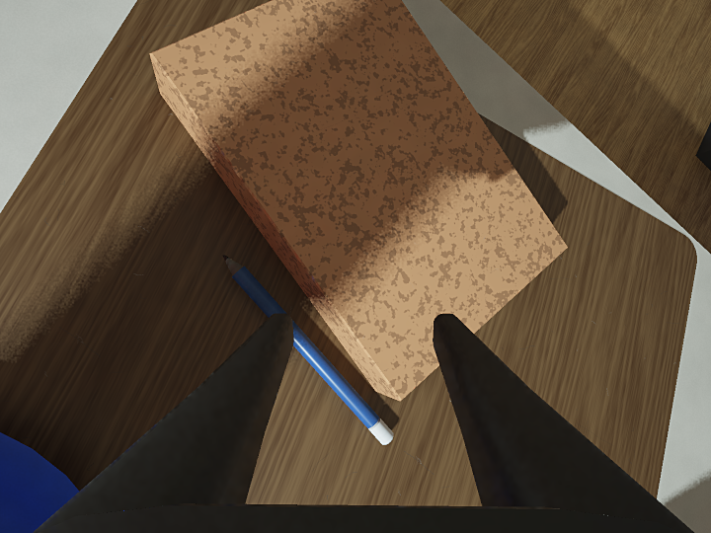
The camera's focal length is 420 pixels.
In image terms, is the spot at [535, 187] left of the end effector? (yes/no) No.
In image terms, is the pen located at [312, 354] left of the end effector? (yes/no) Yes.
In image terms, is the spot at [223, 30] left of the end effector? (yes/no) Yes.
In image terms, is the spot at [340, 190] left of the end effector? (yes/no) Yes.
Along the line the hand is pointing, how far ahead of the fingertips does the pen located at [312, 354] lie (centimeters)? 7.1 centimeters.
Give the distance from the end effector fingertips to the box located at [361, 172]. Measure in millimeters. 98 millimeters.
